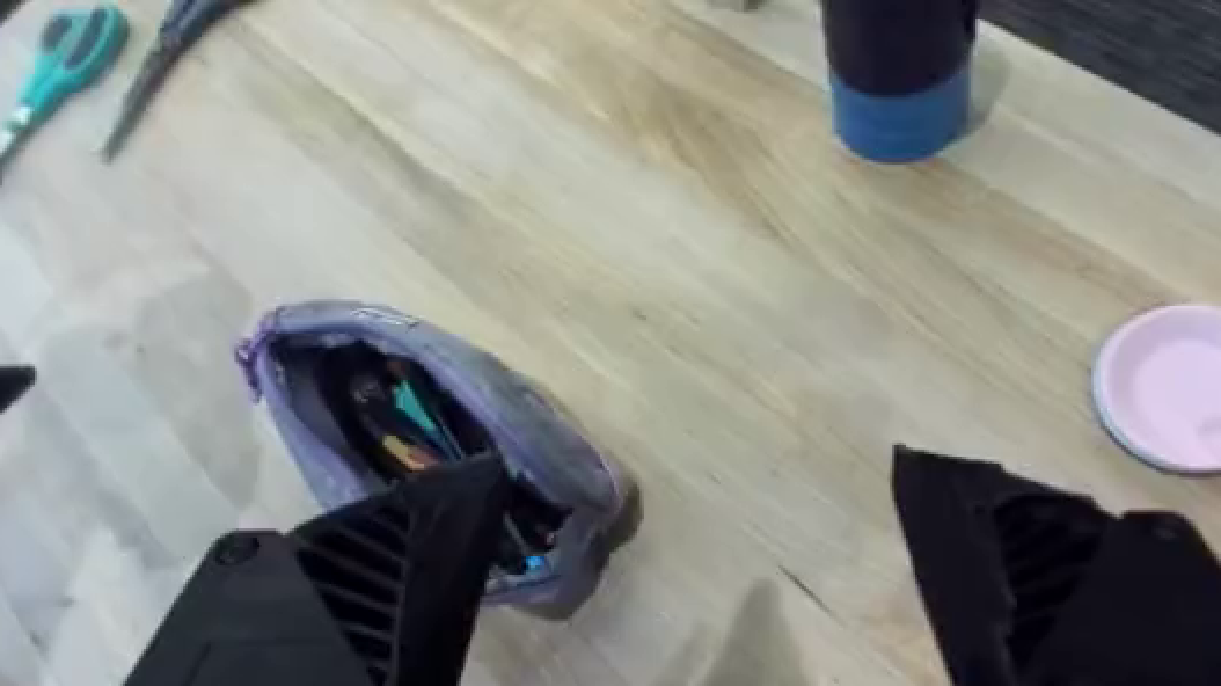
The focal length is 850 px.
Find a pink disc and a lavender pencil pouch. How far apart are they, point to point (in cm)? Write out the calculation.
Pink disc: pixel (1189, 378), depth ≈ 39.1 cm
Lavender pencil pouch: pixel (320, 332), depth ≈ 40.7 cm
Offset in the image plane ≈ 40.9 cm
Depth offset = 40.7 - 39.1 = 1.6 cm
Straight-line distance = √(offset in the image plane² + depth offset²) = √(40.9² + 1.6²) = 40.9 cm
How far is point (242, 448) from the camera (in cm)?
50.8
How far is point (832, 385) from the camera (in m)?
0.44
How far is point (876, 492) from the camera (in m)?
0.41
